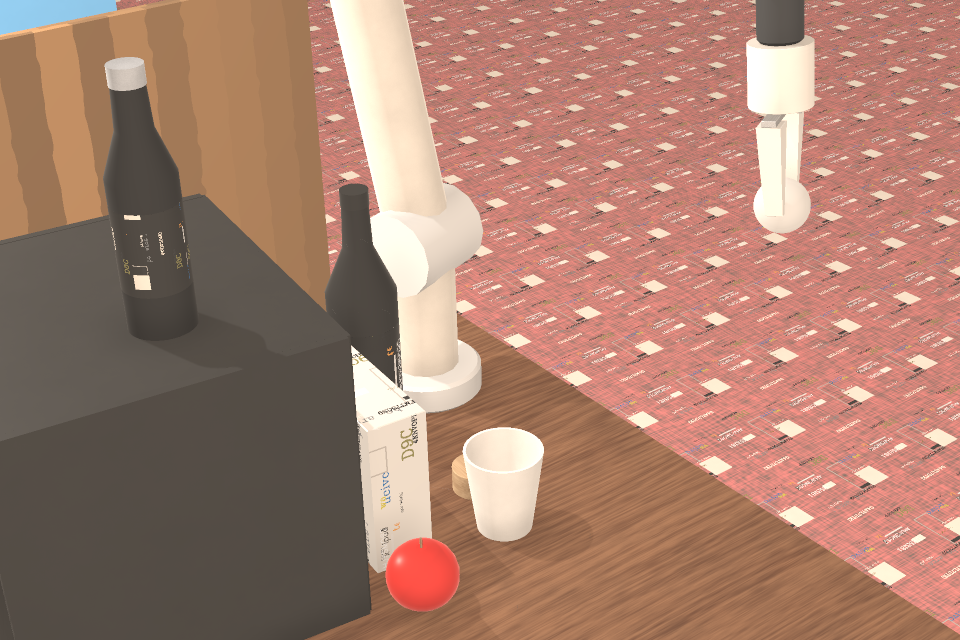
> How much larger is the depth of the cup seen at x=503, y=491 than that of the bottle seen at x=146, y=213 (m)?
0.25
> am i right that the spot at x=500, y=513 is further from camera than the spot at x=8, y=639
yes
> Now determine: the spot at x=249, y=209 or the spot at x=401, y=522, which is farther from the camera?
spot at x=249, y=209
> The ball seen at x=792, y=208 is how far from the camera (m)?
1.29
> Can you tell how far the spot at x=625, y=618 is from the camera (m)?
1.32
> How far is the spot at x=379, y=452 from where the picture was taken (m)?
1.32
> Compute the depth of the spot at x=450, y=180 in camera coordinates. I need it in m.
3.80
